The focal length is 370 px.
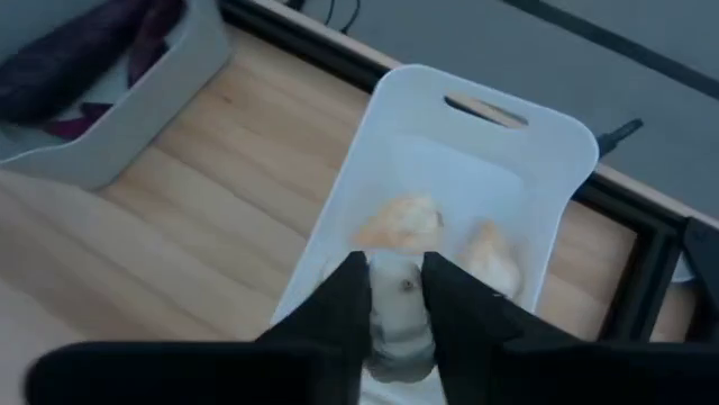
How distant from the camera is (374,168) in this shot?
29.3 centimetres

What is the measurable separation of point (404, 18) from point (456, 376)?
4.712 feet

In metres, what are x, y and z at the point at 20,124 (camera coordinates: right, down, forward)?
(-0.264, -0.063, 0.280)

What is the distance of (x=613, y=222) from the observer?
11.24 inches

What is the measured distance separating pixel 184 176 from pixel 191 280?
0.085 meters

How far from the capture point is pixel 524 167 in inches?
10.51

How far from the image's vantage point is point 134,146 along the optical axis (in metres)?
0.288

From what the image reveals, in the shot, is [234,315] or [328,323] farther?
[234,315]

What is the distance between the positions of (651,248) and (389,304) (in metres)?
0.262

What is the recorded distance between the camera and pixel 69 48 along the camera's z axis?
286 mm

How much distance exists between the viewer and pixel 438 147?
29.8 cm

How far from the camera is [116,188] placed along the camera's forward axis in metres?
0.295

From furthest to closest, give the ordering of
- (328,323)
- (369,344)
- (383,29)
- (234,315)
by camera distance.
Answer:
1. (383,29)
2. (234,315)
3. (369,344)
4. (328,323)

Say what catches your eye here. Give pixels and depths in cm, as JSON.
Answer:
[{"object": "white basket", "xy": [562, 146], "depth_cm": 23.0}, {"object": "garlic bulb", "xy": [396, 326], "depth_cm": 9.2}]

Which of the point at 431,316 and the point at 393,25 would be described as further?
the point at 393,25

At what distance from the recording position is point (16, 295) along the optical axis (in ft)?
0.896

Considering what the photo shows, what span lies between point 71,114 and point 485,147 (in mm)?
338

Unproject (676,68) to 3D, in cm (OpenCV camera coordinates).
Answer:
(110.7, -48.5, 128.1)
